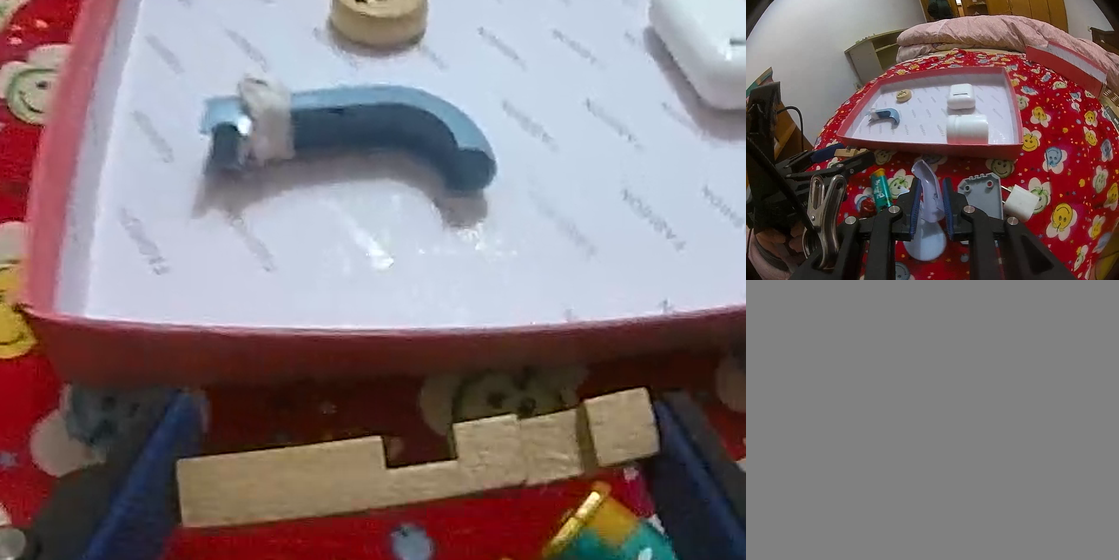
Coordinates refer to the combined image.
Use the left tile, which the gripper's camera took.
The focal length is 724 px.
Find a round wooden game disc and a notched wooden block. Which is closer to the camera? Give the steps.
Round wooden game disc: pixel (376, 5), depth ≈ 21.7 cm
Notched wooden block: pixel (309, 483), depth ≈ 10.3 cm
Compare the depths: 10.3 < 21.7
Closer: notched wooden block
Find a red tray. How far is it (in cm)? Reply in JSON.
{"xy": [328, 336], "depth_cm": 12.6}
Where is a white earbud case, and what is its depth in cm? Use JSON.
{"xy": [724, 47], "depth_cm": 20.9}
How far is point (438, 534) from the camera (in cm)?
13.9
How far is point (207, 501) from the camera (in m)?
0.101
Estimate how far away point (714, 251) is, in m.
0.187
